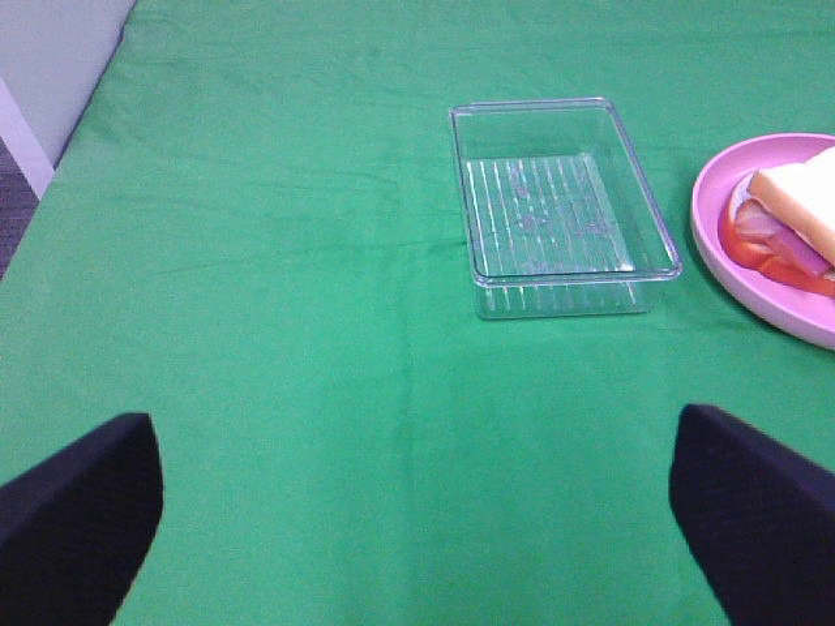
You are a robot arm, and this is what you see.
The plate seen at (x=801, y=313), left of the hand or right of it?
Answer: right
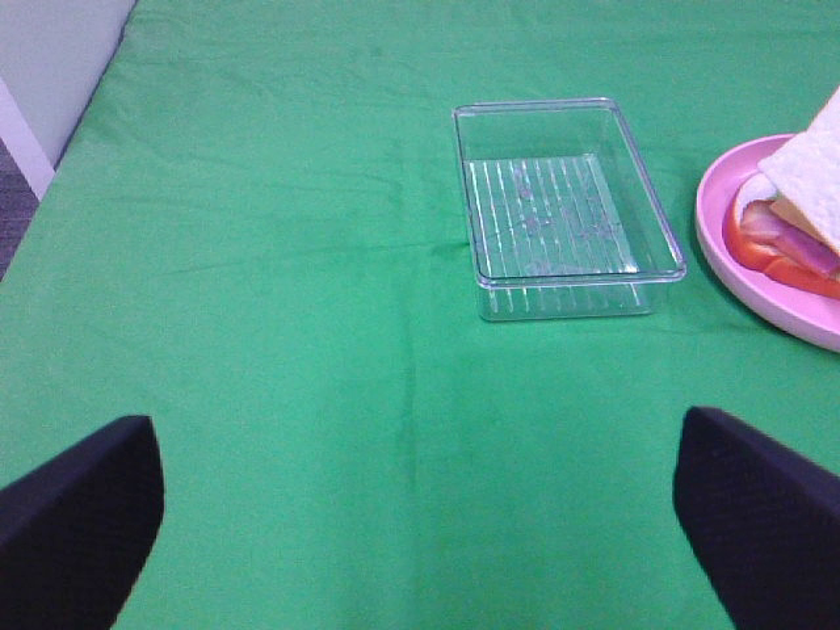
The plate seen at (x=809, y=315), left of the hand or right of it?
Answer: right
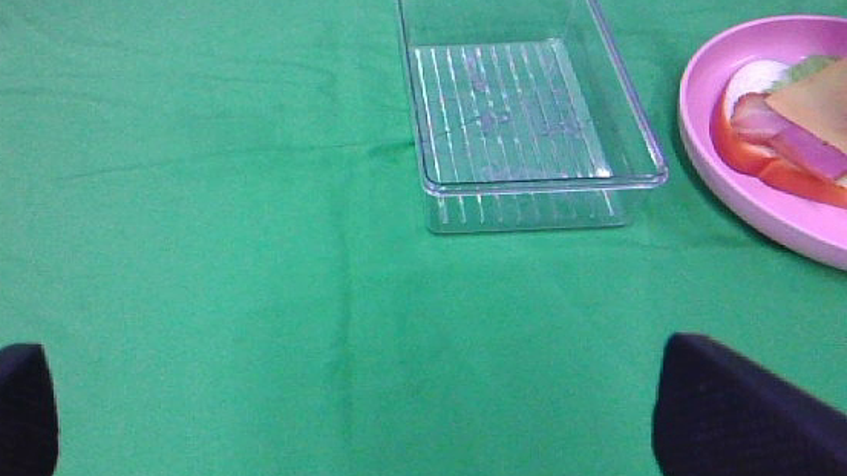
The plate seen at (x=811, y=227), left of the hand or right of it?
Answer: right
